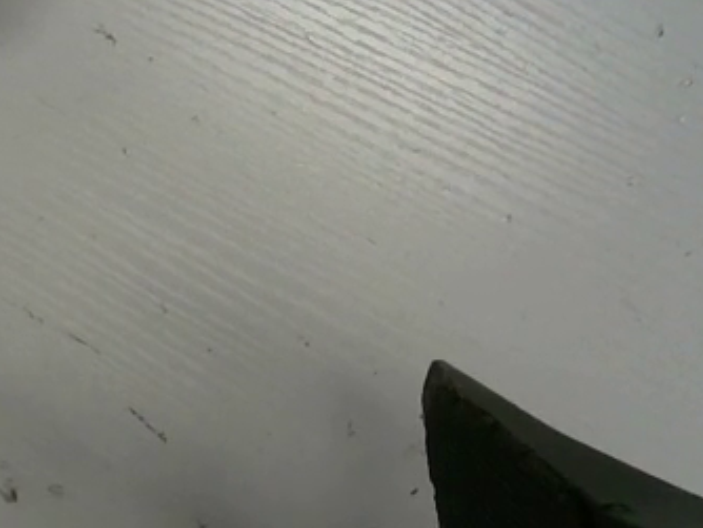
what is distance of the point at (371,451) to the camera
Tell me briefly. Maybe 26 cm.
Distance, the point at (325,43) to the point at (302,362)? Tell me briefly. Just about 10 cm.
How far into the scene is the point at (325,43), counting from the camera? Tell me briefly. Maybe 25 cm.
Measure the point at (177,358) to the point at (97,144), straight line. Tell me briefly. Approximately 7 cm.
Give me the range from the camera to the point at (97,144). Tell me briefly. Maybe 26 cm.
